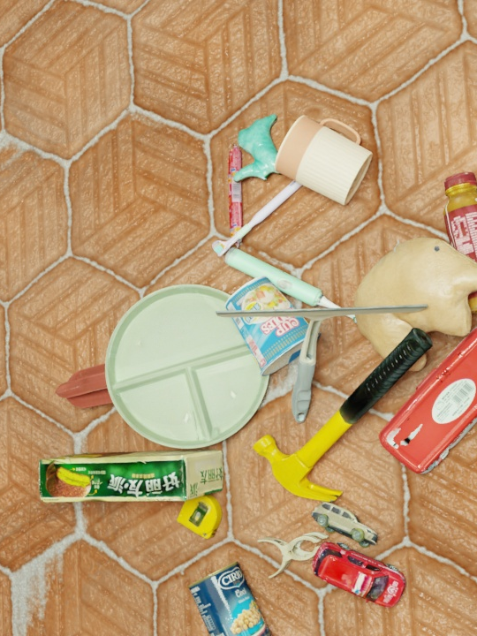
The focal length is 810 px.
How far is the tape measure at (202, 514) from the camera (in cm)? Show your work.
Edge pixels: (183, 503), (219, 525)
Physical size parallel to the image plane: about 5.9 cm
Apparent size = sqrt((219 - 183)^2 + (525 - 503)^2) = 42 px
Distance from the camera = focal length * physical size / apparent size = 810 * 5.9 / 42 = 113.8 cm
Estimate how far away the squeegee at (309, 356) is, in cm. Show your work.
Edge pixels: (217, 314), (427, 306)
Physical size parallel to the image plane: about 26.6 cm
Apparent size = sqrt((427 - 217)^2 + (314 - 306)^2) = 210 px
Distance from the camera = focal length * physical size / apparent size = 810 * 26.6 / 210 = 102.6 cm
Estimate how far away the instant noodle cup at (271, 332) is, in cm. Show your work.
Edge pixels: (248, 281), (292, 362)
Physical size parallel to the image plane: about 12.3 cm
Apparent size = sqrt((292 - 248)^2 + (362 - 281)^2) = 92 px
Distance from the camera = focal length * physical size / apparent size = 810 * 12.3 / 92 = 108.3 cm
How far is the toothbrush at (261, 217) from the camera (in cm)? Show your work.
Edge pixels: (215, 252), (301, 184)
Physical size parallel to the image plane: about 15.4 cm
Apparent size = sqrt((301 - 215)^2 + (252 - 184)^2) = 110 px
Distance from the camera = focal length * physical size / apparent size = 810 * 15.4 / 110 = 113.4 cm
